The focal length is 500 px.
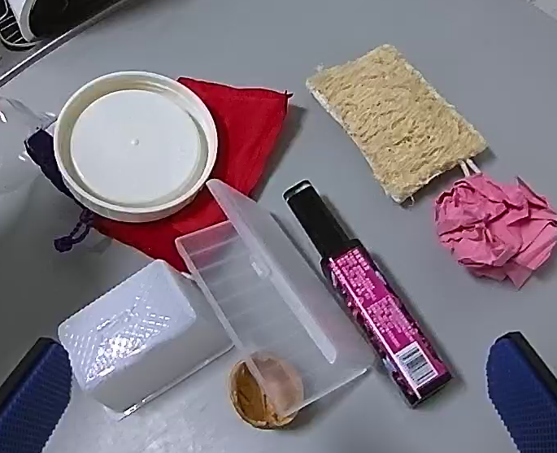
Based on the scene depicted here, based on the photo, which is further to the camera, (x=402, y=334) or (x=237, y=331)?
(x=237, y=331)

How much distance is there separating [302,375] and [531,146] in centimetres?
18.6

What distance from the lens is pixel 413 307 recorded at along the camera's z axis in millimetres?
240

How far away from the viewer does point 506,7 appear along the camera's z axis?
0.329 m

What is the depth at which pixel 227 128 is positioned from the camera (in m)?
0.307

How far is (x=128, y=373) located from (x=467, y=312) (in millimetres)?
165

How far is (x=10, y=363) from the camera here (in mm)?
262

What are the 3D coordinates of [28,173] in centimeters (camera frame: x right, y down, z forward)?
(-15.1, -3.1, 27.5)

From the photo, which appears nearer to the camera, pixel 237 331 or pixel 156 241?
pixel 237 331

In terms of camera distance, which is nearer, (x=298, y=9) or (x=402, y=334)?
(x=402, y=334)

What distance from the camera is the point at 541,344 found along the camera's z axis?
0.217 m

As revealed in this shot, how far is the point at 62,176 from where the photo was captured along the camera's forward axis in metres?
0.267

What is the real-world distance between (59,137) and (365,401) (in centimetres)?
22.2

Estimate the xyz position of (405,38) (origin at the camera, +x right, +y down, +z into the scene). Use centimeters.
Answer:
(9.0, -13.2, 32.8)

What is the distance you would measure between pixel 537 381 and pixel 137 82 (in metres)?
0.289

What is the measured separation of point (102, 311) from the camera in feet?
0.749

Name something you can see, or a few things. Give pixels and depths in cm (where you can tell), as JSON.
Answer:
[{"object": "red cloth", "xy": [252, 130], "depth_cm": 30.0}, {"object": "white textured box", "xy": [137, 337], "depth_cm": 21.9}, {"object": "crumpled pink paper", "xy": [499, 228], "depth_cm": 22.4}, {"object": "small brown cup", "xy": [265, 390], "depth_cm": 21.5}, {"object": "clear plastic case", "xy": [268, 291]}, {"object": "dark pink-labelled box", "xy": [374, 298], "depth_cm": 22.4}]

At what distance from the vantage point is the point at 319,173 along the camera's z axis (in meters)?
0.287
